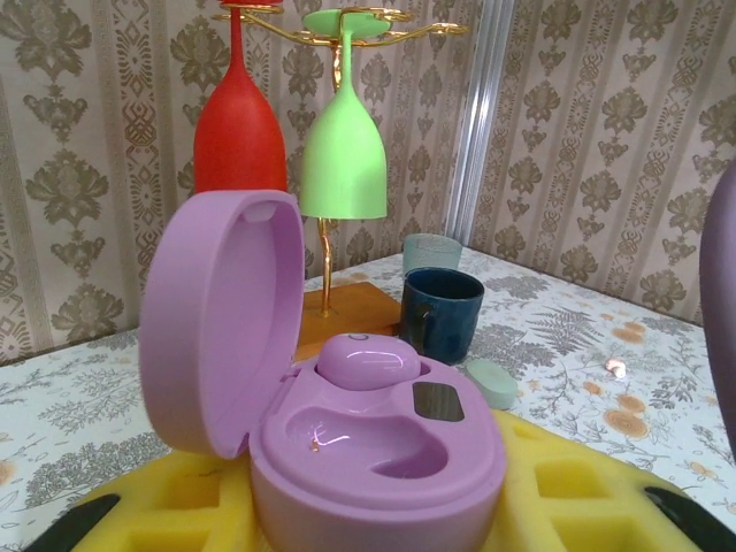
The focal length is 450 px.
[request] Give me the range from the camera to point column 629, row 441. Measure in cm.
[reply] 41.5 centimeters
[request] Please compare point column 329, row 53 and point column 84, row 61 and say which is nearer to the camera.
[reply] point column 84, row 61
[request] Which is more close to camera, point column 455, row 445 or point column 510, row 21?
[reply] point column 455, row 445
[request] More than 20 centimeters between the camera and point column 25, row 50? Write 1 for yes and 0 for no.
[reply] 1
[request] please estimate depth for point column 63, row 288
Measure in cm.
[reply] 45.1 centimeters
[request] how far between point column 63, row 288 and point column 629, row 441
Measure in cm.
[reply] 57.4 centimeters
